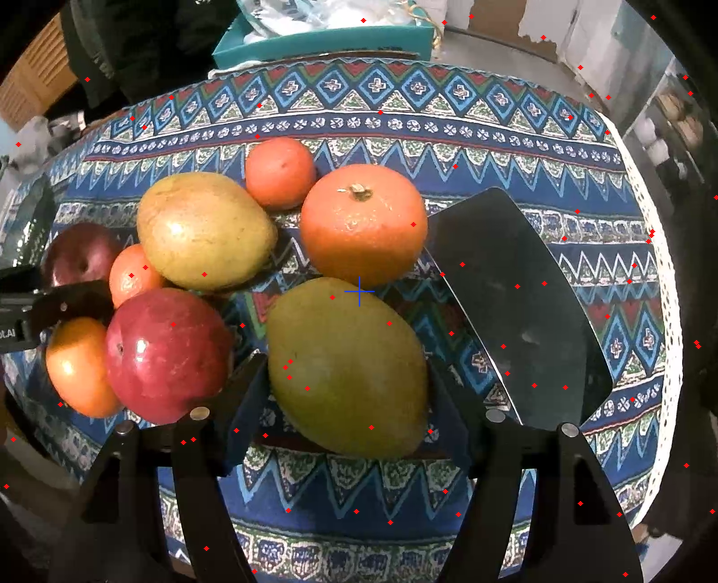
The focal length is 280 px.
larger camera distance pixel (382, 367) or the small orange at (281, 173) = small orange at (281, 173)
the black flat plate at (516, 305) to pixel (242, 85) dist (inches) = 11.2
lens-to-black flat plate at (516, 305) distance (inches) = 5.2
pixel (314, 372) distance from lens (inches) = 3.5
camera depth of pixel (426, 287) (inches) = 5.9
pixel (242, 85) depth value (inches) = 7.6
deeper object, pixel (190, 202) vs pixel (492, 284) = pixel (492, 284)
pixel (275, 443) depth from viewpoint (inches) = 4.9
